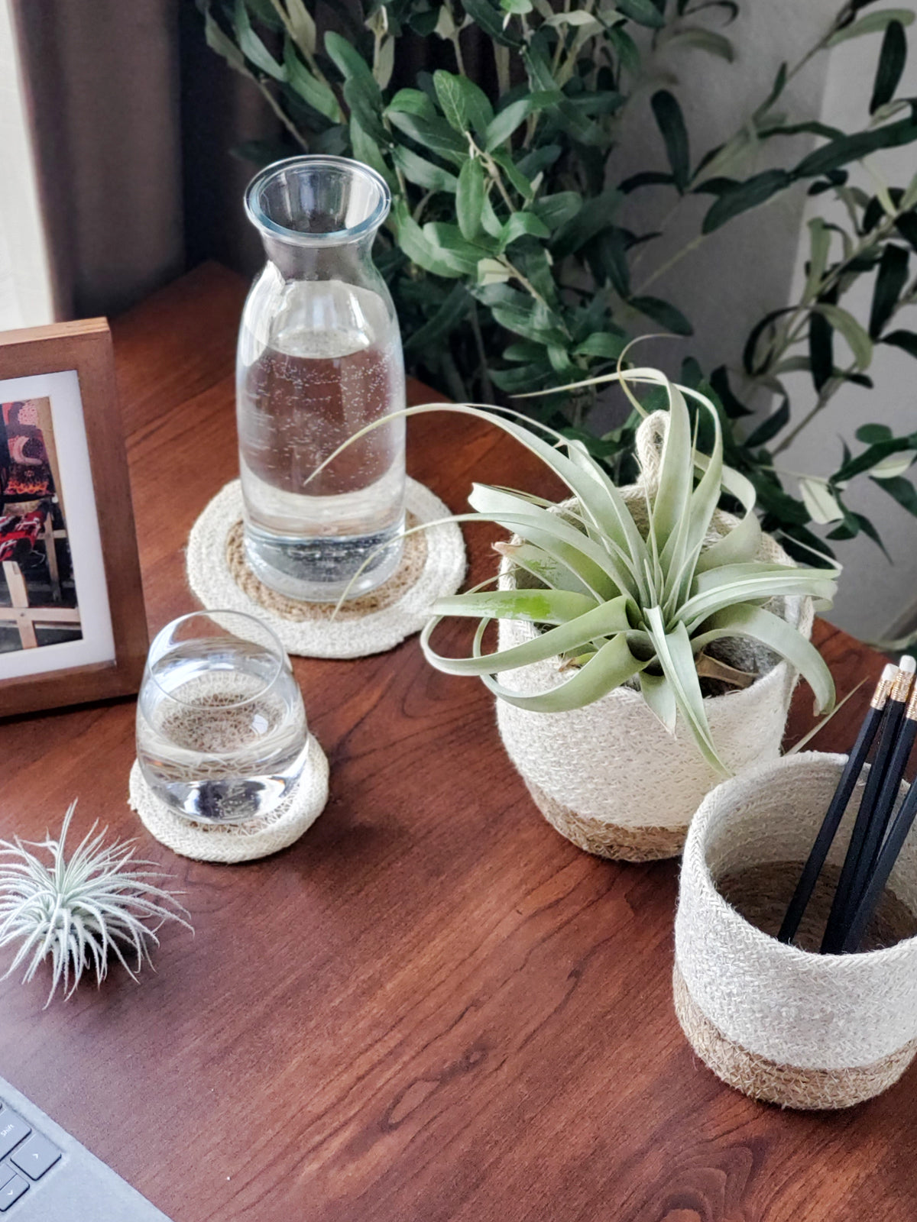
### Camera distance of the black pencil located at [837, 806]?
910 millimeters.

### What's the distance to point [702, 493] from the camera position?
957 millimeters.

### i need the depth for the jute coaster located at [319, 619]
1133 millimeters.

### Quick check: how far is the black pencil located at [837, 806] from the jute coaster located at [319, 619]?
336 millimeters.

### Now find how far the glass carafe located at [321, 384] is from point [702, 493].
221 millimeters.

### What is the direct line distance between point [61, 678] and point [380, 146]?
376 millimeters.

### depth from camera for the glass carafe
1070 millimeters.

